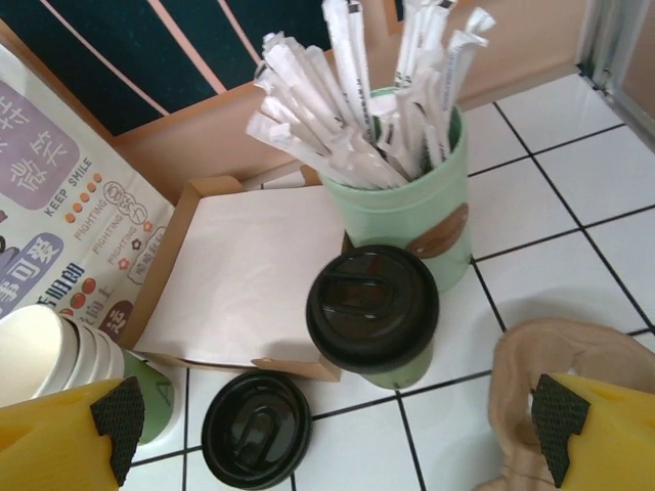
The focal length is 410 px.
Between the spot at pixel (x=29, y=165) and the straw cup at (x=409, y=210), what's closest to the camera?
the straw cup at (x=409, y=210)
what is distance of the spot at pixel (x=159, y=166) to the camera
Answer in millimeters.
about 520 mm
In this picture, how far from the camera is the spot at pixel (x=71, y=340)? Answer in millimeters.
about 275 mm
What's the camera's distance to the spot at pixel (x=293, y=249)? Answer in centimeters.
about 40.9 cm
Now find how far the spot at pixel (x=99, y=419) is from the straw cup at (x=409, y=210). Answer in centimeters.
about 22.0 cm
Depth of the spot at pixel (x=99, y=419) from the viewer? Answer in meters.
about 0.078 m
